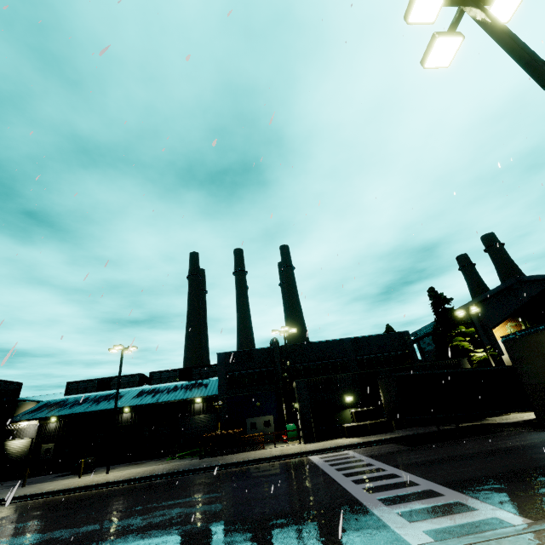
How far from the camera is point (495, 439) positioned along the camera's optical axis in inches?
600

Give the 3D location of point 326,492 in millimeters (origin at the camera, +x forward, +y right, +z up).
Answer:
(10125, 2009, -8179)

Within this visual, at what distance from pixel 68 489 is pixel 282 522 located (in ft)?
57.2

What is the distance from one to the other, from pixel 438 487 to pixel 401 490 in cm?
119

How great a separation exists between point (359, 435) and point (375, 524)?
56.9ft

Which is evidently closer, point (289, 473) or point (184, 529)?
point (184, 529)

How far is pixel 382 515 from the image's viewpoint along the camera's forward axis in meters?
7.45

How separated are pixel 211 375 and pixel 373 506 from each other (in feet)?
123

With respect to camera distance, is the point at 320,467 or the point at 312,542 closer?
the point at 312,542

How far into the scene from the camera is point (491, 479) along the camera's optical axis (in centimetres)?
902

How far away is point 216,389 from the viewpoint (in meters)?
34.5

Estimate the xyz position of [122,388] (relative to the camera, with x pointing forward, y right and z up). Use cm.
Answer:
(4078, -2249, -1740)

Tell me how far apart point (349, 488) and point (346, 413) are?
15.0m

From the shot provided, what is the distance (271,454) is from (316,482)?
923cm

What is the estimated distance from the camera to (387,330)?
56.1 m

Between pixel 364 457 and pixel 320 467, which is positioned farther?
pixel 364 457

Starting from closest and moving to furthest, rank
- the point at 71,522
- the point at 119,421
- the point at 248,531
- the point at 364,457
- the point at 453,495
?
1. the point at 248,531
2. the point at 453,495
3. the point at 71,522
4. the point at 364,457
5. the point at 119,421

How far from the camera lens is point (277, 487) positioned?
11.8m

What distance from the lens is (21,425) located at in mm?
33125

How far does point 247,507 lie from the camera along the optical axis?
9664 millimetres

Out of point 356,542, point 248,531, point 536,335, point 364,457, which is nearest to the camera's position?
point 356,542

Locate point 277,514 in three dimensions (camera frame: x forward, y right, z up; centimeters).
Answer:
(861, 15, -765)

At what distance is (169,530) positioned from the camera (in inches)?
339
